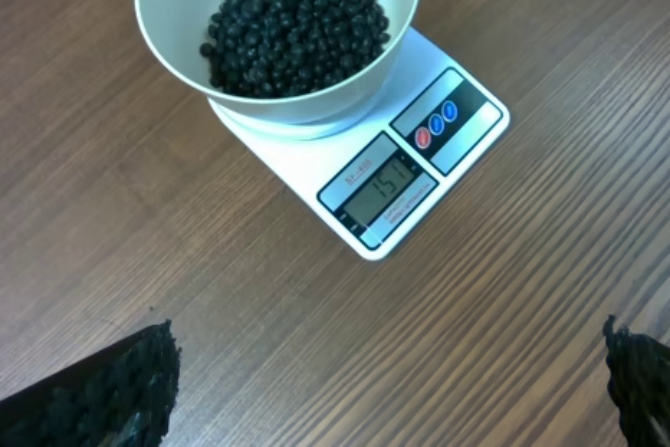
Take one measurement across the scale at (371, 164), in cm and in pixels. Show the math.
Actual size ≈ 15.0 cm
Edges: (291, 187), (431, 42)
Size in pixels = sqrt((431 - 291)^2 + (187 - 42)^2) = 202 px
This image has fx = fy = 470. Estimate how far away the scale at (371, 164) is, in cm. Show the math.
Depth = focal length * actual size / size in pixels = 470 * 15.0 / 202 = 34.9 cm
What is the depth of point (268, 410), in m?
0.30
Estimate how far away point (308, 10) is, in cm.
31.3
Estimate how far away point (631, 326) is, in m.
0.32
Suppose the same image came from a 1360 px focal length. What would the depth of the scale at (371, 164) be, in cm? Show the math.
Depth = focal length * actual size / size in pixels = 1360 * 15.0 / 202 = 101.0 cm
